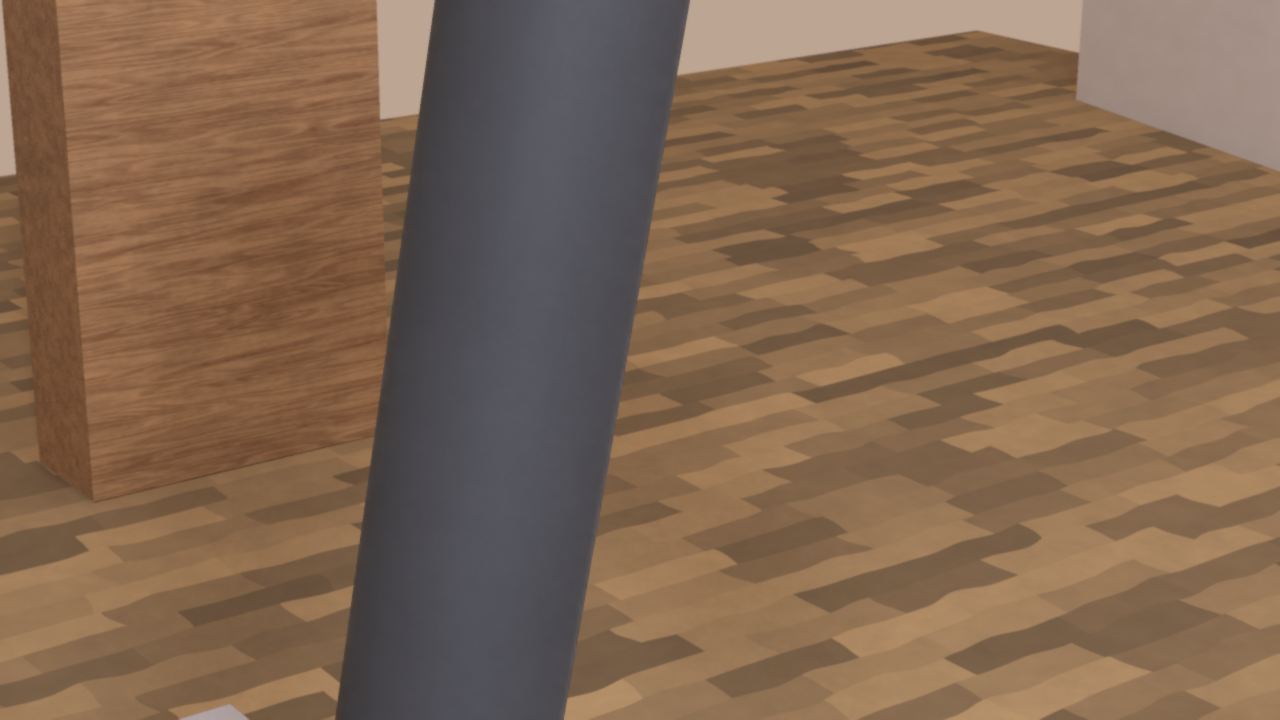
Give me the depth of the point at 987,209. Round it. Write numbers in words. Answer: sixteen feet
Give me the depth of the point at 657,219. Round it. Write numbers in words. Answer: fifteen feet
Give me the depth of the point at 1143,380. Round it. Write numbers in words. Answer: twelve feet
